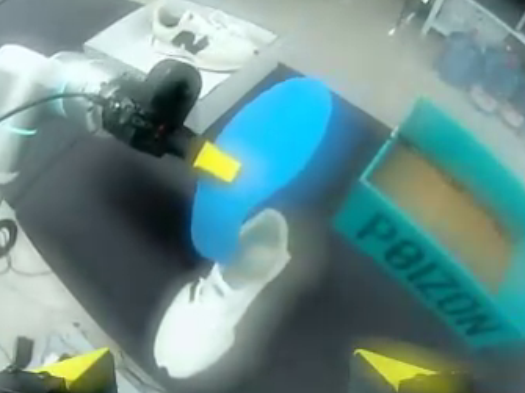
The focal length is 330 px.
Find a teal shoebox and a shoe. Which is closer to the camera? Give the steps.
Teal shoebox: at (500, 271), depth ≈ 55.9 cm
Shoe: at (196, 332), depth ≈ 45.4 cm
Comparison: 45.4 < 55.9
Answer: shoe
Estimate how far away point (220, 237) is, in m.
0.328
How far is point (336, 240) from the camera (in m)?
0.583
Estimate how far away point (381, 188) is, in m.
0.615
